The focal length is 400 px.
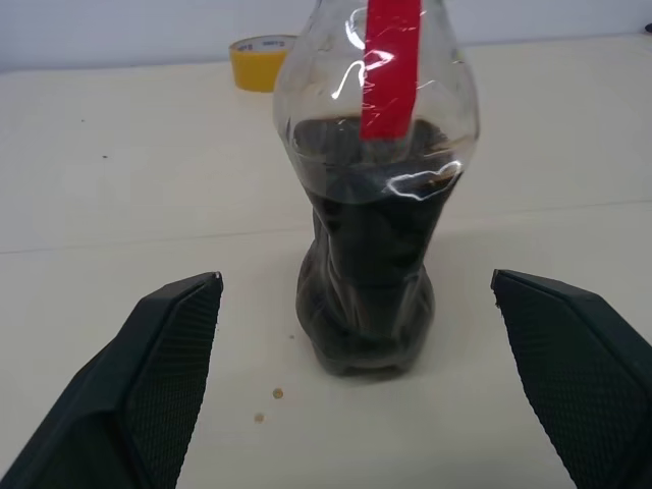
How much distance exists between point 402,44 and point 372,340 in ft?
0.31

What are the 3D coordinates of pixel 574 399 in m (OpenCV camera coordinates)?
(0.045, 0.028, 0.072)

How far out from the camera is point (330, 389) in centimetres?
15.4

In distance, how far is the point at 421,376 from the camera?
153 millimetres

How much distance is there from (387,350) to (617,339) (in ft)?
0.28

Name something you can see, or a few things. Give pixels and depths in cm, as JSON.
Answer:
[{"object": "dark drink", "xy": [369, 275], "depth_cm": 11.3}]

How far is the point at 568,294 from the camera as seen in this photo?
3.03 inches

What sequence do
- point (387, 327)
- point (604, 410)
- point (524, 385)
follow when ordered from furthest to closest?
point (387, 327) > point (524, 385) > point (604, 410)

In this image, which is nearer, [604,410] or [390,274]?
[604,410]

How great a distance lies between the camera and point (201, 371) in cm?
8.3

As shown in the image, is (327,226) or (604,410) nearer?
(604,410)

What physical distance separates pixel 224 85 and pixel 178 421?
45.3 centimetres

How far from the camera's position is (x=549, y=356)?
7.9 cm

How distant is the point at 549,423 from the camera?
0.257 feet

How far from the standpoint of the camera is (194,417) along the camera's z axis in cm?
7.8

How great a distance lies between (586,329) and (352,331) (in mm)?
80

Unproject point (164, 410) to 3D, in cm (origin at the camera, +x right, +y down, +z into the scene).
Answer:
(-2.7, 2.8, 6.7)

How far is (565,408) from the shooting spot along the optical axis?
0.242 feet
